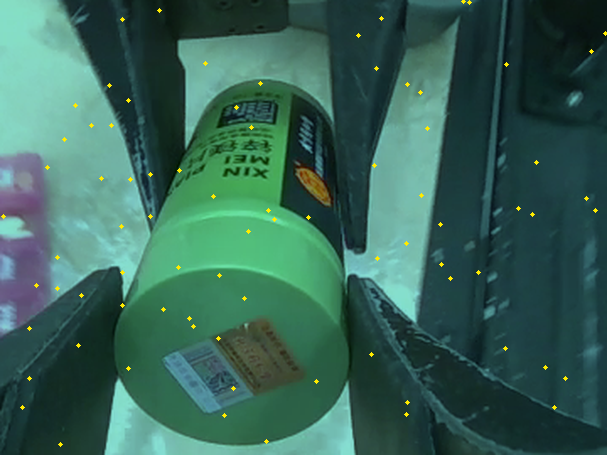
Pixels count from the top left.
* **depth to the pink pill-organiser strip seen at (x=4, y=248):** 35 cm.
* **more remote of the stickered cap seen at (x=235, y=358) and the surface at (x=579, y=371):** The surface at (x=579, y=371).
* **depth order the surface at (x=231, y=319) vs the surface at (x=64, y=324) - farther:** The surface at (x=231, y=319).
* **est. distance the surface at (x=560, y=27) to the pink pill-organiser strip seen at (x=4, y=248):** 42 cm.
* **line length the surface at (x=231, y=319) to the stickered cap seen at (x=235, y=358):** 1 cm.
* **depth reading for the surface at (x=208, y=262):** 13 cm.
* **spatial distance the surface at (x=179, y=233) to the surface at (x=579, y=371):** 32 cm.
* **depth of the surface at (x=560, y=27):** 50 cm.
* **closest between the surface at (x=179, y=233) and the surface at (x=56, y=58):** The surface at (x=179, y=233).
